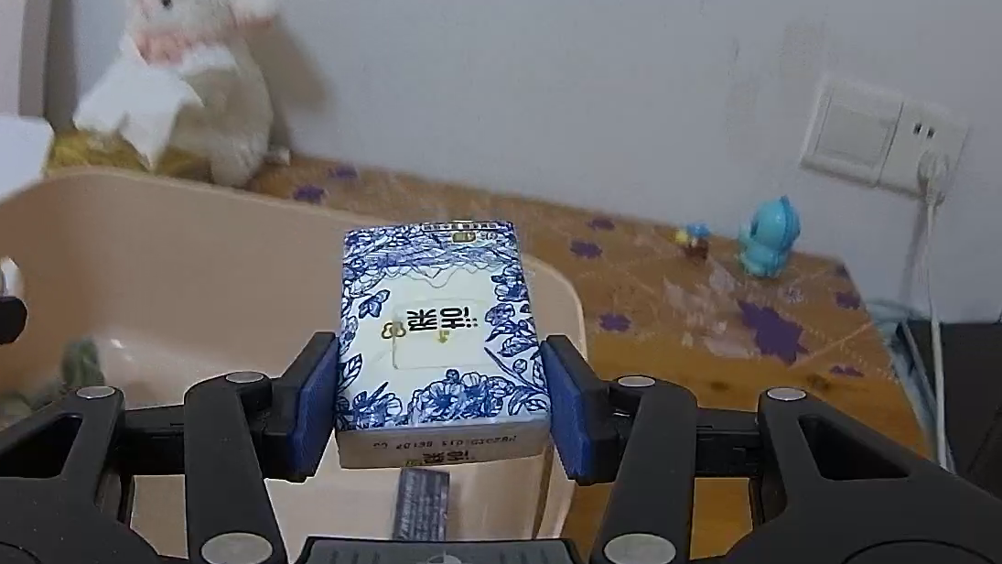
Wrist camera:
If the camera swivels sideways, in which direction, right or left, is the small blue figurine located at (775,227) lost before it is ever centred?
left

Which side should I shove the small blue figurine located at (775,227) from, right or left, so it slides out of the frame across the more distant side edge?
right

